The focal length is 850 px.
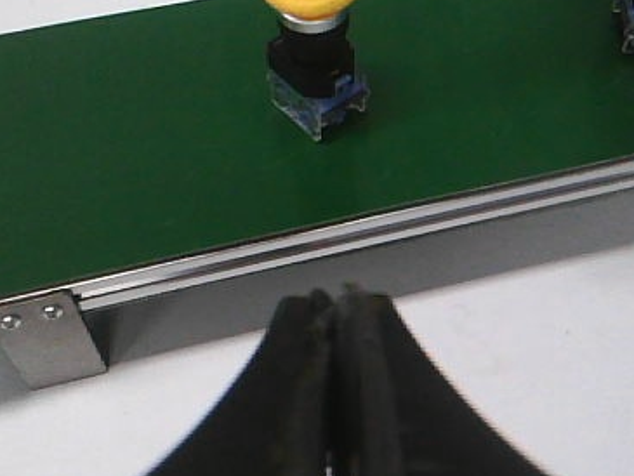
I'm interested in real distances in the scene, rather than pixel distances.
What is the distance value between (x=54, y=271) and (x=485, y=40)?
21.7 cm

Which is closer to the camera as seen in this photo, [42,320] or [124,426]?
[42,320]

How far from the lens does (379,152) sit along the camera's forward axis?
14.12 inches

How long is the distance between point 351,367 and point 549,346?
300mm

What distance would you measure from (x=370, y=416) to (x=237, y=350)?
12.09 inches

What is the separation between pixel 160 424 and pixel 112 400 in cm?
2.5

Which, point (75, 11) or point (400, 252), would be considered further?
point (75, 11)

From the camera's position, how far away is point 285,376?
0.313ft

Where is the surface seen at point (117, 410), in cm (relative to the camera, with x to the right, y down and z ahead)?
(-8.5, 7.3, 37.6)

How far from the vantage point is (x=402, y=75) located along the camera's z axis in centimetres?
38.3

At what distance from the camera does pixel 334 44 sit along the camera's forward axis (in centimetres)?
31.9

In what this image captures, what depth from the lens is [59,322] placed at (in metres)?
0.34

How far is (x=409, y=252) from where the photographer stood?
0.41 meters

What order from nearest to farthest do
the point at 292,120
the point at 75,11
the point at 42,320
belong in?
the point at 42,320
the point at 292,120
the point at 75,11

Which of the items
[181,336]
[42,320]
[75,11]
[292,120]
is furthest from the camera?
[75,11]

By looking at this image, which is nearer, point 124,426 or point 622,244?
point 124,426

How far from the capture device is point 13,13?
20.49 inches

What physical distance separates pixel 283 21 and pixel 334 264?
0.452 feet

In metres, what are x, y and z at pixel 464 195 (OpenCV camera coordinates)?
(0.060, -0.017, 0.346)

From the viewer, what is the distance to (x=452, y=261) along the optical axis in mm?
409

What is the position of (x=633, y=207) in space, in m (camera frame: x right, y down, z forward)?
(0.157, -0.015, 0.422)

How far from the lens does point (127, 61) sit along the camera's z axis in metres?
0.40

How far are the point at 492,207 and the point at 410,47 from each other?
0.296 ft
